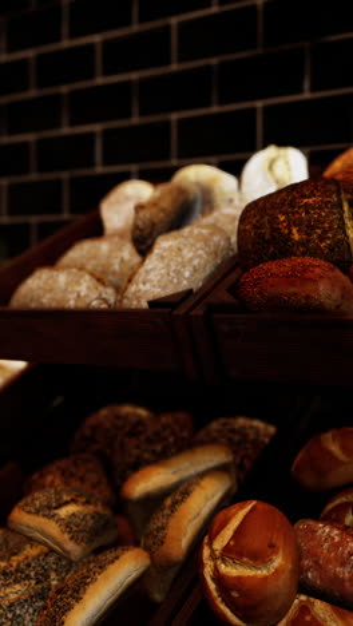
est. distance the surface at (211,376) to the pale floury bun at (210,185) (centimeters) = 35.0
the pale floury bun at (210,185) depth from viewpoint (centimeters) = 102.1
the surface at (122,111) depth value (centimeters) = 135.5
